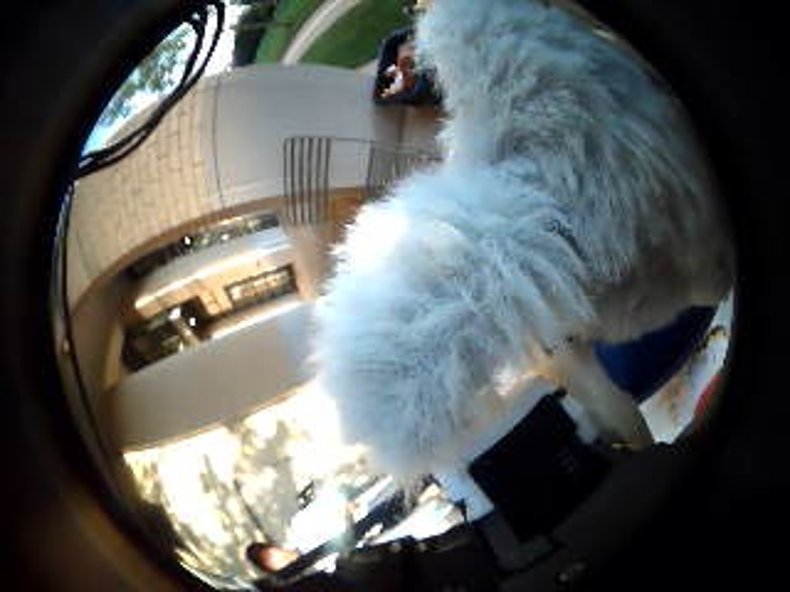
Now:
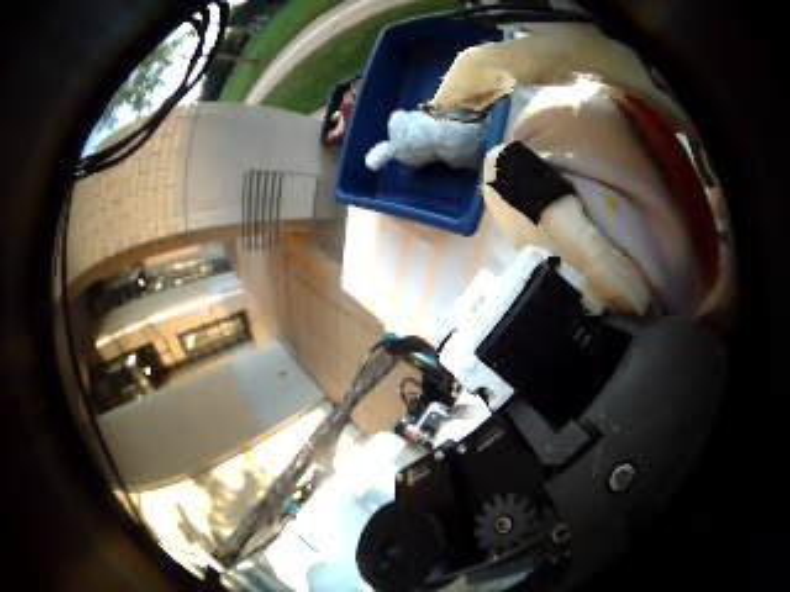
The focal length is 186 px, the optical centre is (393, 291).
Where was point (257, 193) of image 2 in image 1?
[301, 162]
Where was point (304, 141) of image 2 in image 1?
[353, 102]
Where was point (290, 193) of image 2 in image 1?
[339, 159]
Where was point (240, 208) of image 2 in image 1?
[282, 179]
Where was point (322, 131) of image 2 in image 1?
[375, 89]
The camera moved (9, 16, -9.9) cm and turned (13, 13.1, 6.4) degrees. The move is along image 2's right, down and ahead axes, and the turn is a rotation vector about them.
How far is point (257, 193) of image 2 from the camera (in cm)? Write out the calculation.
Match in image 1: (301, 162)
Lens distortion: too large to triangulate
Depth by eye ~ 89.3 cm
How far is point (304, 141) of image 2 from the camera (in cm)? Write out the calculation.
Match in image 1: (353, 102)
Lens distortion: too large to triangulate
Depth by eye ~ 104.4 cm
